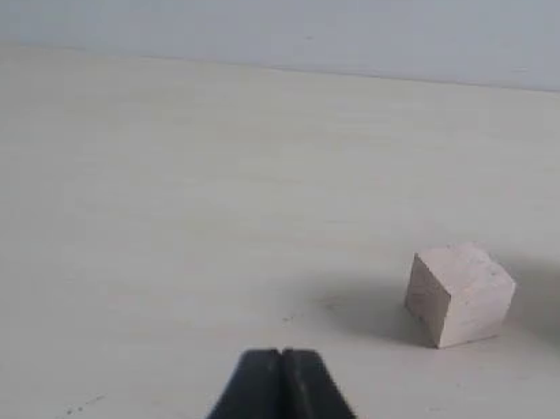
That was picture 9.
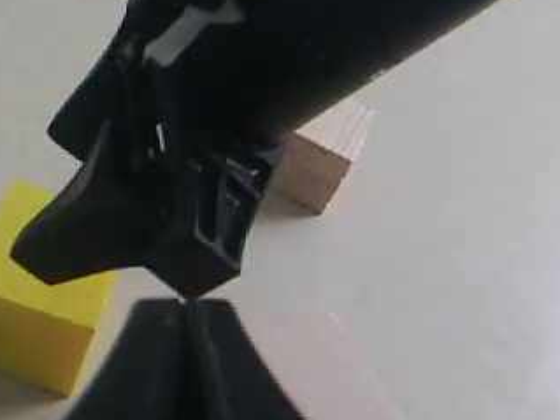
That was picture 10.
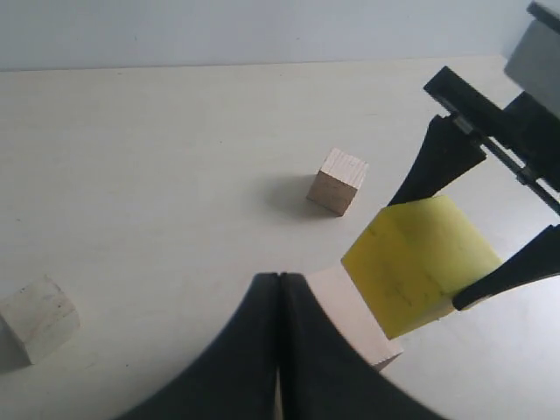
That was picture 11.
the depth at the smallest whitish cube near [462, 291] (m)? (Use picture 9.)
0.347 meters

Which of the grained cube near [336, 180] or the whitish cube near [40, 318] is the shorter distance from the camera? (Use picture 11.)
The whitish cube

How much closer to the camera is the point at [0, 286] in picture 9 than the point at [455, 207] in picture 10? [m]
0.174 meters

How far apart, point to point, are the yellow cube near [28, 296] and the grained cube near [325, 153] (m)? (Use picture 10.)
0.198 meters

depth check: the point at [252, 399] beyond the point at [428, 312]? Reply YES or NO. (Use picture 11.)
NO

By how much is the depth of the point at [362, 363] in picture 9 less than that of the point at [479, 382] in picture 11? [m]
0.057 meters

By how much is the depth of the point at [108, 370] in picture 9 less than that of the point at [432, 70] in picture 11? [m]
0.482 meters

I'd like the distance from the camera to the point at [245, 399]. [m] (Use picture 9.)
0.095 meters

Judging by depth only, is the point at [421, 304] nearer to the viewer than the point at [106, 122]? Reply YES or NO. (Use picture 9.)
YES

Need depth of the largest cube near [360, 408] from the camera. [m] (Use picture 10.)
0.347 meters

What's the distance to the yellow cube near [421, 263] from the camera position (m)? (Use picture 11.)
0.240 meters

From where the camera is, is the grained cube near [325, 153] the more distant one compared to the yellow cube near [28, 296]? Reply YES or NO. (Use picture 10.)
YES

